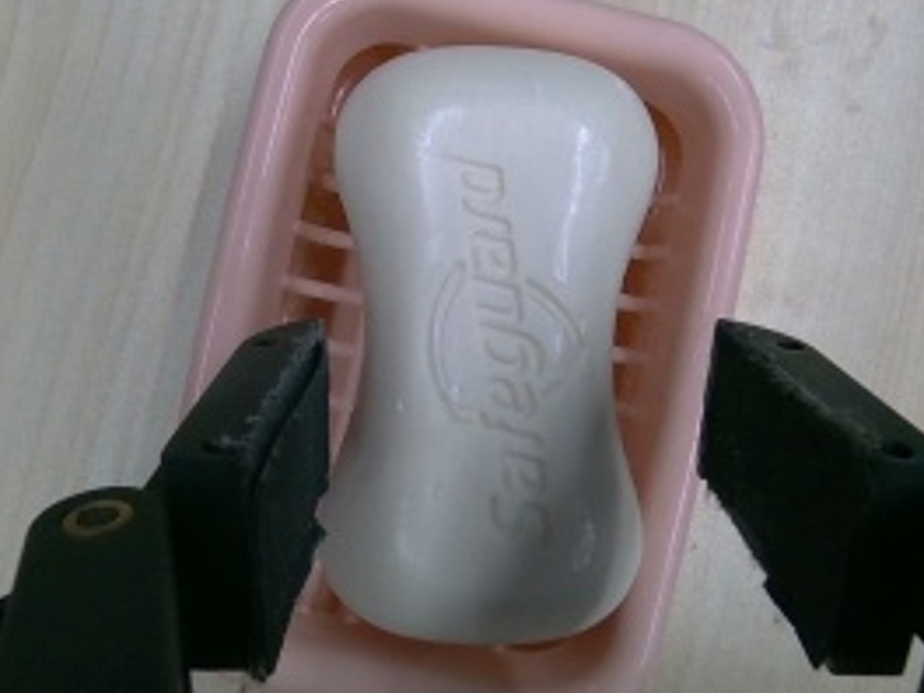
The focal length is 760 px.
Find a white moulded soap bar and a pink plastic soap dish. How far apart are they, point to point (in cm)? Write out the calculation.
White moulded soap bar: at (491, 344), depth ≈ 10.9 cm
Pink plastic soap dish: at (733, 155), depth ≈ 12.6 cm
Offset across the image ≈ 5.2 cm
Depth offset = 12.6 − 10.9 = 1.7 cm
Distance = √(offset across the image² + depth offset²) = √(5.2² + 1.7²) = 5.5 cm
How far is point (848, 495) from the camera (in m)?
0.071
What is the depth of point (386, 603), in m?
0.111
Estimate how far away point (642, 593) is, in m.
0.124
